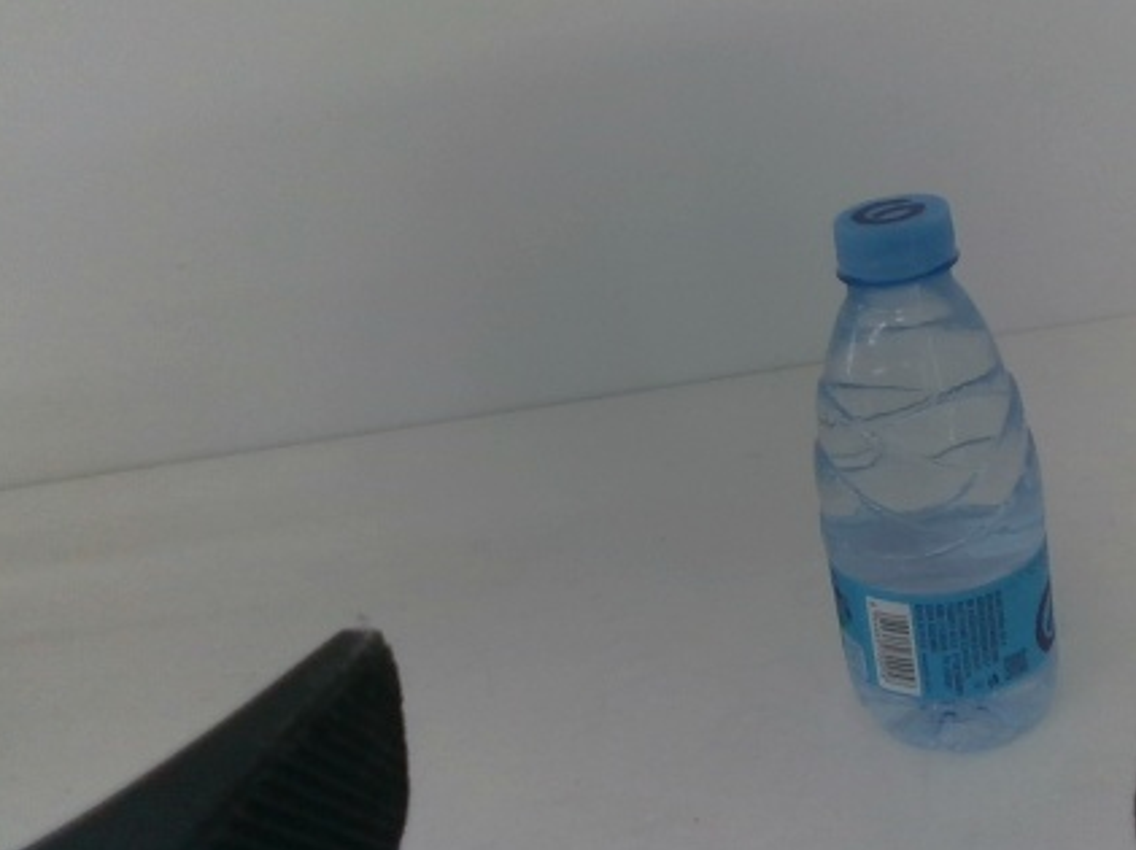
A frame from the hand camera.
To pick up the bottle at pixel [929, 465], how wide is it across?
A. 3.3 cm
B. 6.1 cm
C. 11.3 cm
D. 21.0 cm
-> B.
